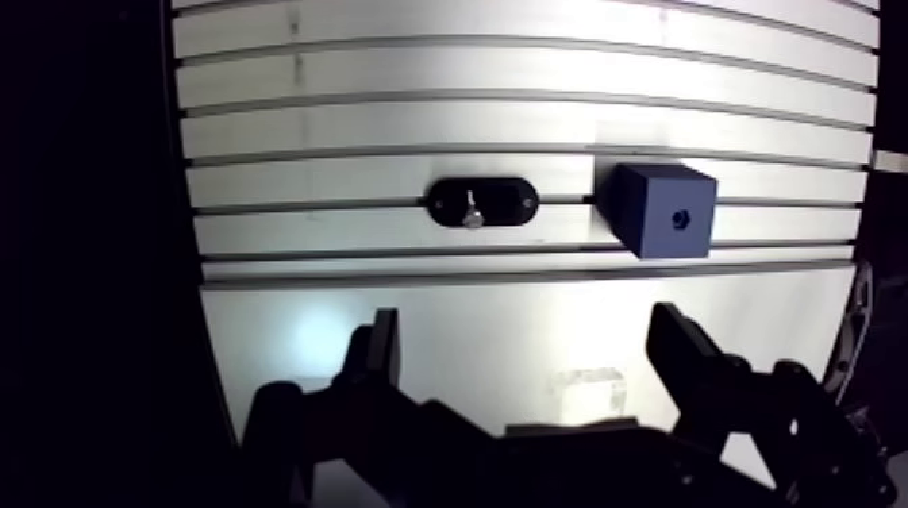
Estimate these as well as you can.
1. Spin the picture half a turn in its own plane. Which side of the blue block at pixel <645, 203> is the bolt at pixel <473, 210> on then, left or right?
right
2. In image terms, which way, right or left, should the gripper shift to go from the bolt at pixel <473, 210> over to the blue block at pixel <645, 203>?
right
